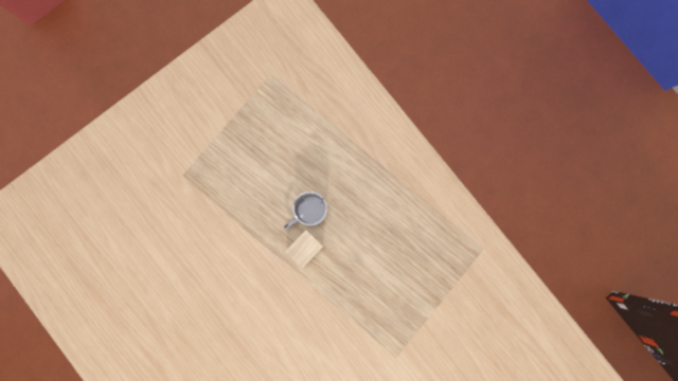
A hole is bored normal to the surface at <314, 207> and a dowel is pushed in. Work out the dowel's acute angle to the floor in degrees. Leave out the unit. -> 90
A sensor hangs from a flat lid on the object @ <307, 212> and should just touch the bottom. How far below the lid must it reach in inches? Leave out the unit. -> 3.1
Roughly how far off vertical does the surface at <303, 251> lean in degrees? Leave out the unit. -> 90
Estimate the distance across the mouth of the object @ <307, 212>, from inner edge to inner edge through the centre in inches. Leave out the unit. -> 2.6
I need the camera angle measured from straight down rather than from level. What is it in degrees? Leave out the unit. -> 5
